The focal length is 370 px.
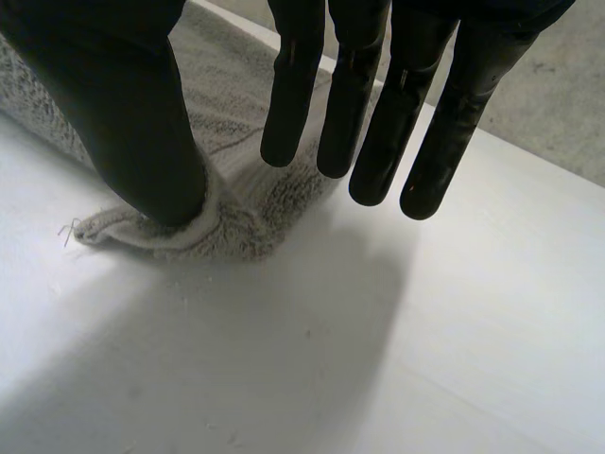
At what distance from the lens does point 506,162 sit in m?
0.505

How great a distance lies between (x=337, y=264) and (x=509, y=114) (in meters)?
0.432

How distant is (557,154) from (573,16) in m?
0.185

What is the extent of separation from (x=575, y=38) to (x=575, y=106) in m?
0.090

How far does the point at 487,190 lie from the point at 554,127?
0.215 m

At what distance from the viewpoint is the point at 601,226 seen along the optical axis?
17.81 inches

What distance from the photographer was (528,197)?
452 millimetres

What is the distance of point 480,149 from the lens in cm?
50.9

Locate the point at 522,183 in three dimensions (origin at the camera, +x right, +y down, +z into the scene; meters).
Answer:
(0.285, -0.051, 0.472)

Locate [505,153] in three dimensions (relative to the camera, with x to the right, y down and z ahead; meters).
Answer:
(0.292, -0.100, 0.525)

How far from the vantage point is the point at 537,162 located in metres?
0.539

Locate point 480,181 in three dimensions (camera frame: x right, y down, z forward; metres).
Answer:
(0.218, -0.051, 0.444)

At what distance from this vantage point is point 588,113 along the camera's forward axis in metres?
0.521

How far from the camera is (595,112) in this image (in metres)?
0.517

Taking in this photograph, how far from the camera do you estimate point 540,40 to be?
505mm

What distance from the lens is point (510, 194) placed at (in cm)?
44.2
